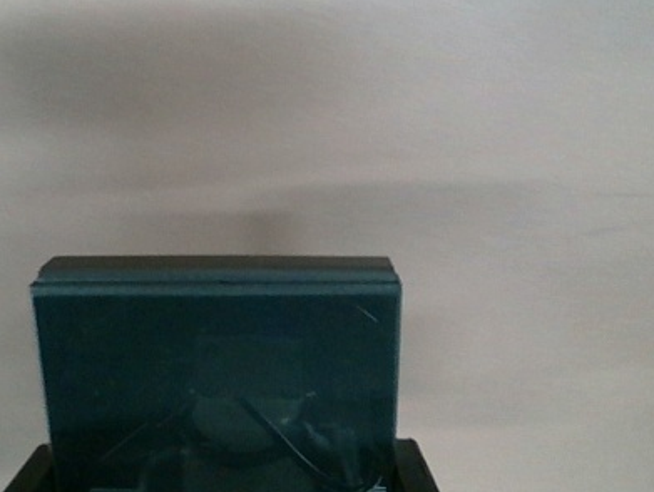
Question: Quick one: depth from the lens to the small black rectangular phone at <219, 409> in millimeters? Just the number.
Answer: 130

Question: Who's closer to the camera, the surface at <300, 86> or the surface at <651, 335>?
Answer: surface at <300, 86>

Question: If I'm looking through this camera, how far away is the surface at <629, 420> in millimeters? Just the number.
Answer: 228

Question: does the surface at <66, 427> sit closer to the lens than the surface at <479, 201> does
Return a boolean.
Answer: True

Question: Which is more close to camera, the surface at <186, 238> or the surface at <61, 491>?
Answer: surface at <61, 491>

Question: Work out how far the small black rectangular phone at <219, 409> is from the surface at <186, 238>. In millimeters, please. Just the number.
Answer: 73

